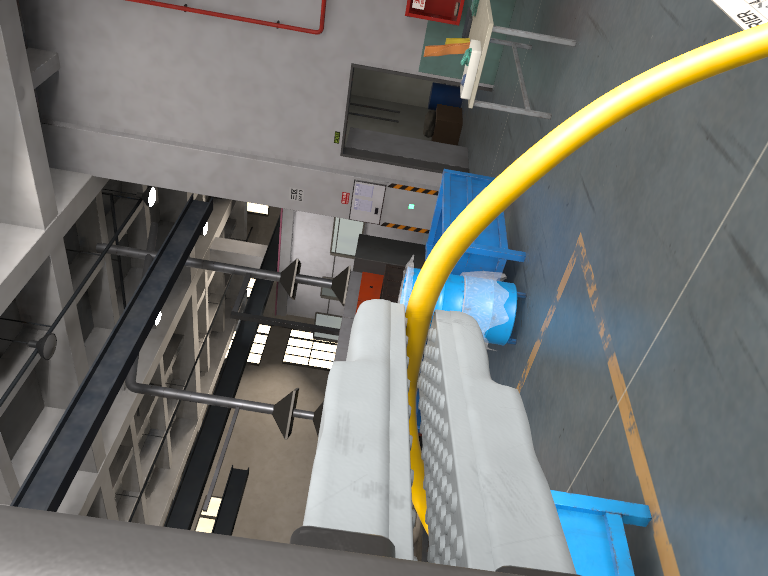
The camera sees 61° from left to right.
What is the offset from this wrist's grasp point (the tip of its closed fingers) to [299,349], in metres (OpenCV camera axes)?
(-3.893, 2.816, 30.108)

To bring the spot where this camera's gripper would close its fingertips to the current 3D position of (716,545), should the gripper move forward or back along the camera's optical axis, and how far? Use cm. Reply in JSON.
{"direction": "forward", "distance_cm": 241.6}

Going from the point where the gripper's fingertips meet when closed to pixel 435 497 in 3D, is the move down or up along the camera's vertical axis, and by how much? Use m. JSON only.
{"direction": "down", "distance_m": 0.022}

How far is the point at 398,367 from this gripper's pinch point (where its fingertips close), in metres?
0.031

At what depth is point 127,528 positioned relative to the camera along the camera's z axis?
0.062m

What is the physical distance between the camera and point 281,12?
32.347 ft

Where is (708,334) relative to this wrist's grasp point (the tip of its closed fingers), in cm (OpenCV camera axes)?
(141.4, 19.1, 272.7)

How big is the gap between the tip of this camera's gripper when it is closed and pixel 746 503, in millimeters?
2751

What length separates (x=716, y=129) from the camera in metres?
3.107

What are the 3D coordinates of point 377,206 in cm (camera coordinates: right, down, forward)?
(-11.5, -144.5, 1166.2)

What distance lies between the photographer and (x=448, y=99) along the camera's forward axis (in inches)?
570.29

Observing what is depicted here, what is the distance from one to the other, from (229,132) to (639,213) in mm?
8695

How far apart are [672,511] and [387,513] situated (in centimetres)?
327.1

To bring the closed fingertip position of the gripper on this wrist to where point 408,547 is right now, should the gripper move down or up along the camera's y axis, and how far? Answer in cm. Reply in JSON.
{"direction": "down", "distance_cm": 2.0}

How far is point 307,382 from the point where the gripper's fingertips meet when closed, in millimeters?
29190

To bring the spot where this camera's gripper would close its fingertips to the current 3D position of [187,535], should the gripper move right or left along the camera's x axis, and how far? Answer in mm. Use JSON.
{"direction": "left", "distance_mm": 25}

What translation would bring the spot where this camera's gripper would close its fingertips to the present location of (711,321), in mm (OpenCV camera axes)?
(1424, 134, 2721)

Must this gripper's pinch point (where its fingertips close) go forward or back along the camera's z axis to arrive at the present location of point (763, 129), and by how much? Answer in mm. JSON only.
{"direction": "forward", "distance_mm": 2567}

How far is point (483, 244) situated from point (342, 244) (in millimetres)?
12942

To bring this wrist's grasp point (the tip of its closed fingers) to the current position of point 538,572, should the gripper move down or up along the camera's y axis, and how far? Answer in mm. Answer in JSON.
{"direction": "down", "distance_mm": 22}
